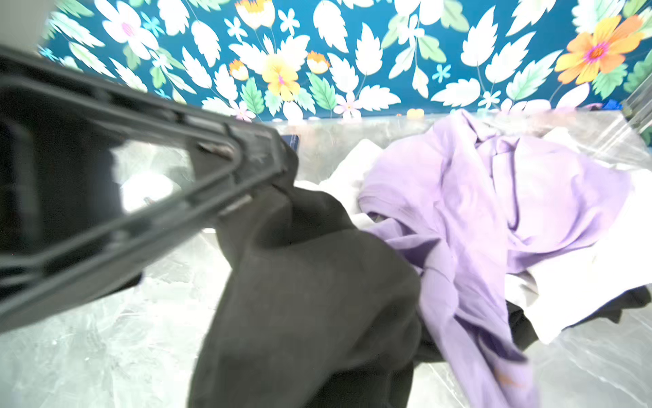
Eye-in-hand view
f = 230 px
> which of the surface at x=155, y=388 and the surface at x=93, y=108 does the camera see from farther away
I think the surface at x=155, y=388.
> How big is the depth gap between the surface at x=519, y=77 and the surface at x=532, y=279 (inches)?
The gap is 5.8 in.
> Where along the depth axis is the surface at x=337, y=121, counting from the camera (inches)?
It's roughly 18.7 in from the lens.
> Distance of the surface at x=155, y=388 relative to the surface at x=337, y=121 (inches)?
Somewhere around 18.4 in.
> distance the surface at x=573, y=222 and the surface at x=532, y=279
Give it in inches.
~2.8 in
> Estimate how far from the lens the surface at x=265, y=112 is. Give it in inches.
Its depth is about 19.7 in.
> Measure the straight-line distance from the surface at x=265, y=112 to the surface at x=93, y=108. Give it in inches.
That's roughly 18.7 in.
